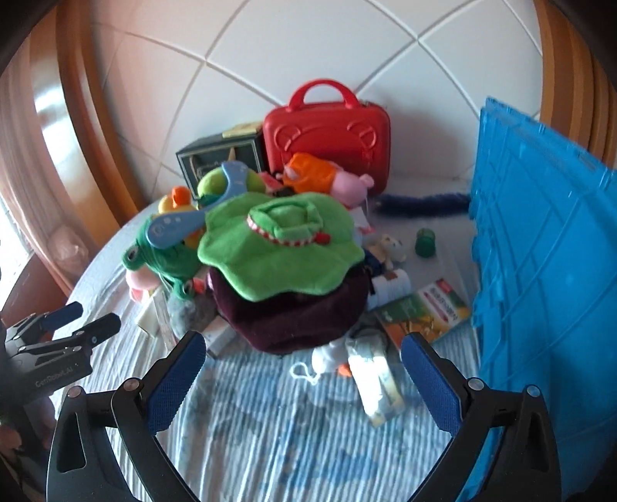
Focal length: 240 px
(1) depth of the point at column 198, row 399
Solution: Around 10.6 inches.
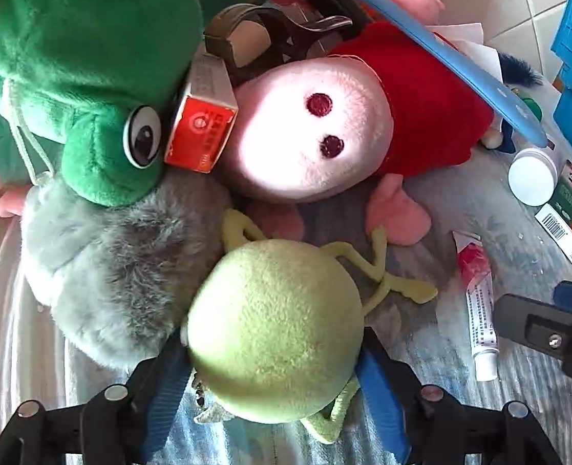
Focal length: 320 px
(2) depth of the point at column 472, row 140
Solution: Around 6.8 inches.
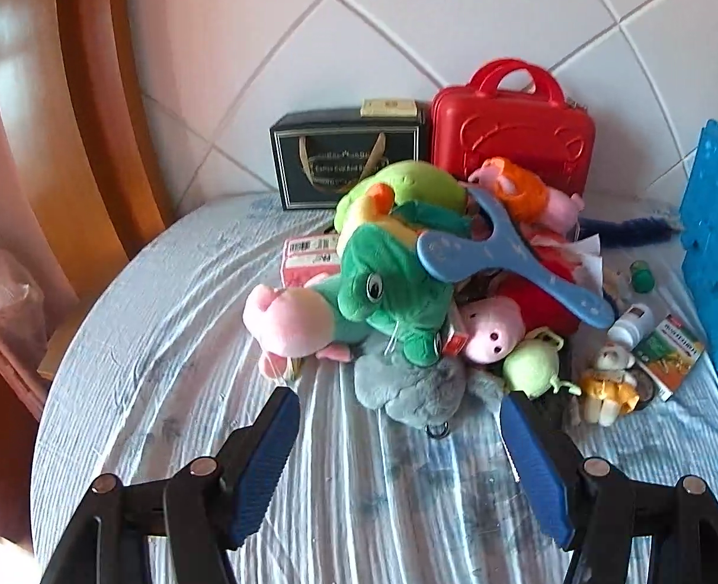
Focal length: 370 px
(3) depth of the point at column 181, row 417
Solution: Around 14.6 inches.
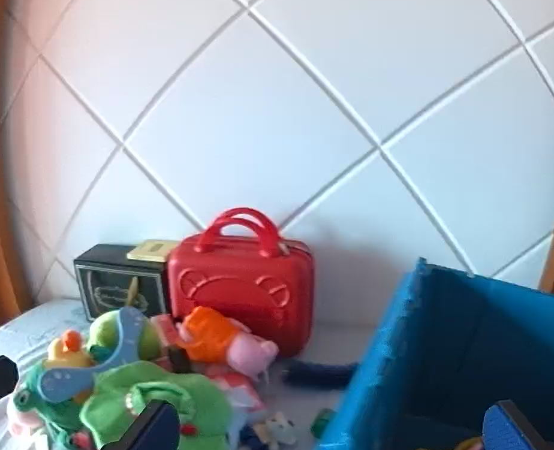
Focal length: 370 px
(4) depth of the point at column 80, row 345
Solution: Around 21.8 inches.
